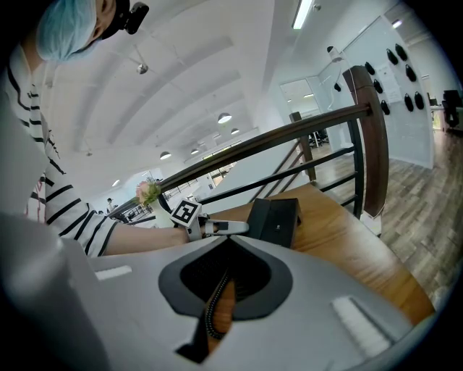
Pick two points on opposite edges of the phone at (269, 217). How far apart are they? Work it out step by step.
Actual size ≈ 12.2 cm
Edges: (249, 212), (296, 224)
Apparent size = √((296 - 249)² + (224 - 212)²) = 49 px
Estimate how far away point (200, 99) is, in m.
3.59
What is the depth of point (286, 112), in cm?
252.2
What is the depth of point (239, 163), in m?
2.23
